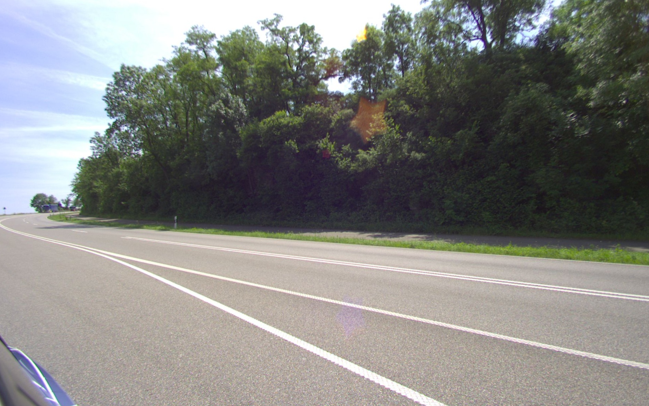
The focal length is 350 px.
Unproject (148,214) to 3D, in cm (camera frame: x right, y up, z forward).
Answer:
(-2485, -155, 4886)

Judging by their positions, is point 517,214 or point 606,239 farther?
point 517,214

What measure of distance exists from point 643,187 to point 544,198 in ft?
13.7

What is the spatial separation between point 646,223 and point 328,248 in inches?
536

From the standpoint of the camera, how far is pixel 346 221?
945 inches

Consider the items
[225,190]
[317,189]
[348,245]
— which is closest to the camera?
[348,245]

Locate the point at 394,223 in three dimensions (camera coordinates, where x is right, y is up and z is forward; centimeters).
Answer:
(433, -122, 2162)

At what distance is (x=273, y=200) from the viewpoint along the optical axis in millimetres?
30052

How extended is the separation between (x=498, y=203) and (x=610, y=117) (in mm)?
7234

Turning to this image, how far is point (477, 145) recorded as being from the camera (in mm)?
18993

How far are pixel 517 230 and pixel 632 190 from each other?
535 cm

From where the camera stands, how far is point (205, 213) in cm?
3640

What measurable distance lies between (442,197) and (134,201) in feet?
157

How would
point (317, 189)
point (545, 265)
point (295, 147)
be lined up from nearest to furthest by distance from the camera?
point (545, 265) → point (295, 147) → point (317, 189)

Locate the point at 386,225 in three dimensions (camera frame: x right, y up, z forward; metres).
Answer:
(3.77, -1.34, 21.49)

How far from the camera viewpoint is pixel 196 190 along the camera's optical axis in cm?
3912

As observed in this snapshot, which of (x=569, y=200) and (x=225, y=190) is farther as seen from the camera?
(x=225, y=190)

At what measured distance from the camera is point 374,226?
2184 centimetres

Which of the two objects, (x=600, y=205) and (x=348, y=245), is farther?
(x=600, y=205)

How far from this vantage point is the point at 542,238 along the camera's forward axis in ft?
51.4

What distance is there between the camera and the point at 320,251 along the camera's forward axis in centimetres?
1191

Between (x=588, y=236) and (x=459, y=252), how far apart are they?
25.6 ft

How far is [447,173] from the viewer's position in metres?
20.3
